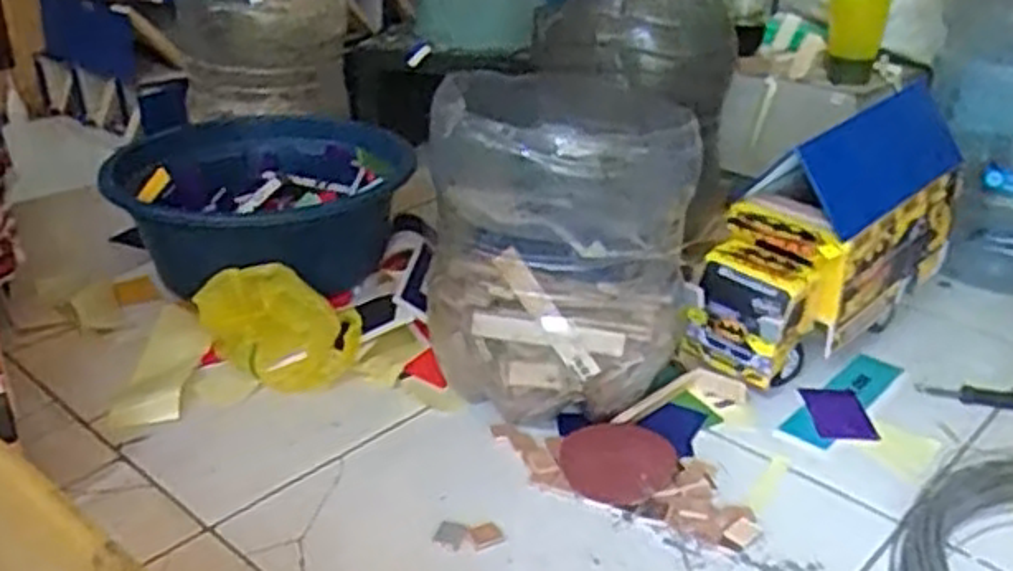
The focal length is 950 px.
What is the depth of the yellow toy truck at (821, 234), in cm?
97.9
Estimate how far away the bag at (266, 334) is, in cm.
94.4
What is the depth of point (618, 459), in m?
0.81
